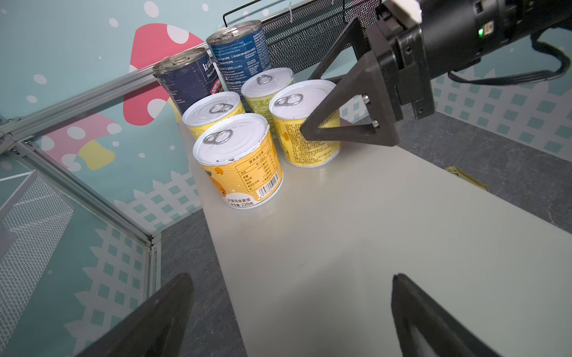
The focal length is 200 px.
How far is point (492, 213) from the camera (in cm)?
14.9
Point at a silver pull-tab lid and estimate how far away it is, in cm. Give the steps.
Position in the image: (217, 138)
Edge pixels: (203, 141), (232, 134)
Apparent size = √((232 − 203)² + (141 − 134)²) = 30 px
True size ≈ 3.1 cm
Depth = focal length × true size / apparent size = 200 × 3.1 / 30 = 20.7 cm
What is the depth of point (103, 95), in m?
0.470
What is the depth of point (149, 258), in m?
0.673
